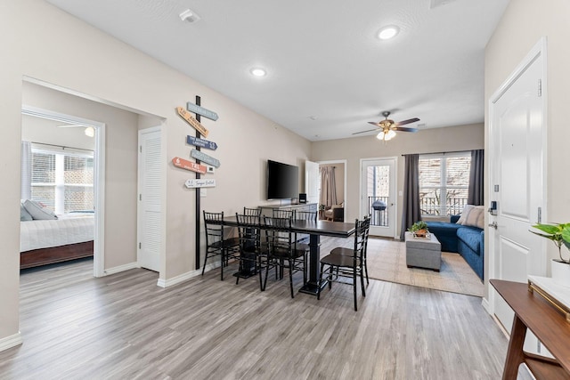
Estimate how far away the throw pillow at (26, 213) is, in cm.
395.1
